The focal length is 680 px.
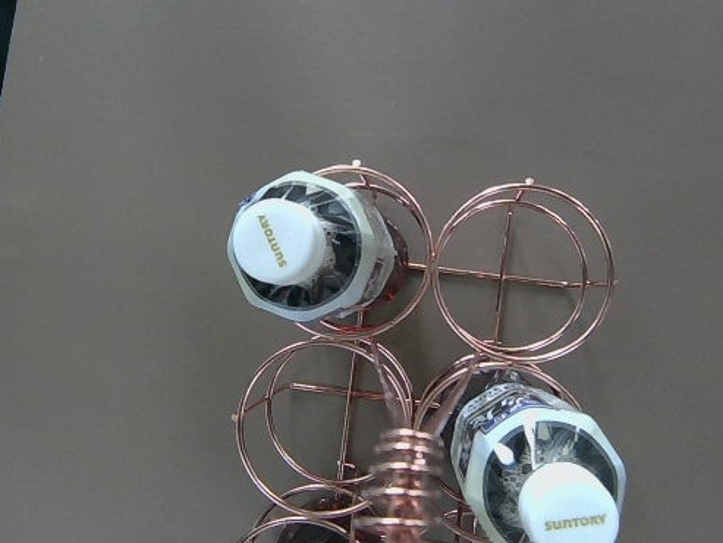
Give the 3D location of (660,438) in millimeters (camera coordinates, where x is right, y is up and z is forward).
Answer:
(186, -103, 426)

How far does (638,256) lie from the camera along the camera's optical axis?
43.2 cm

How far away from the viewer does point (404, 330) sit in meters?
0.45

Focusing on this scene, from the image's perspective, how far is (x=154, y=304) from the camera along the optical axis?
47.1 cm

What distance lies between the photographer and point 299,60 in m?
0.47

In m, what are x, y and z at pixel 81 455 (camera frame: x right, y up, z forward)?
(-0.192, -0.126, 0.473)

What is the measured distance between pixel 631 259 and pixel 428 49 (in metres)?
0.19

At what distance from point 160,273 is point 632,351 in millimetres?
315

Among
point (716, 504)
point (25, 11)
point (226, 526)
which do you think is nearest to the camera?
point (716, 504)

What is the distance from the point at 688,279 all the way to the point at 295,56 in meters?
0.30

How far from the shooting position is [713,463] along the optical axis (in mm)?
422

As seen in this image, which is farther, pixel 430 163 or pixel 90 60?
pixel 90 60

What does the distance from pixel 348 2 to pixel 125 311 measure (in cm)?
26.2

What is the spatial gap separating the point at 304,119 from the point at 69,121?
0.17m

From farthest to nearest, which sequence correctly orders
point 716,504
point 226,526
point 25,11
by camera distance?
point 25,11, point 226,526, point 716,504

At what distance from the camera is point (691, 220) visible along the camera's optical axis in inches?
16.89

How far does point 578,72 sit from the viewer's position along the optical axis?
0.44 meters

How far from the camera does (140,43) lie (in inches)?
18.88

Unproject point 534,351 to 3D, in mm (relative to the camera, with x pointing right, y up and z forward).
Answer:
(110, -51, 437)

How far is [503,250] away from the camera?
1.448ft

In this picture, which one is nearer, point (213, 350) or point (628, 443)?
point (628, 443)

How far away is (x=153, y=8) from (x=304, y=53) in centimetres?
11.6
